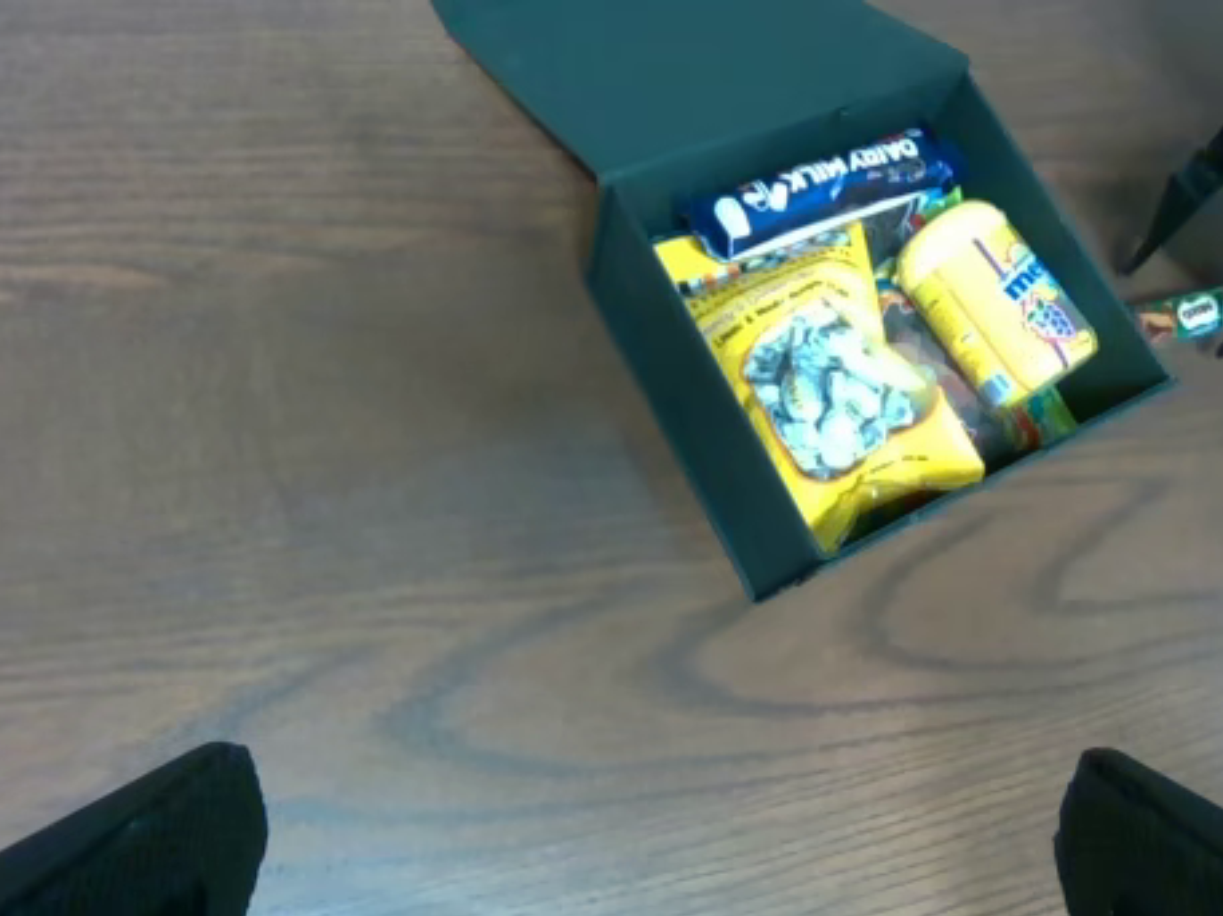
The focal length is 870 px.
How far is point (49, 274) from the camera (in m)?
0.384
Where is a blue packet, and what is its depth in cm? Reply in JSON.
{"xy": [750, 218], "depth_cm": 40.1}
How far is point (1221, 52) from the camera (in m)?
0.564
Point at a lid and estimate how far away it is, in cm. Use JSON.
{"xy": [651, 79], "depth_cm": 46.2}
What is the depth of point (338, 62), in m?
0.441
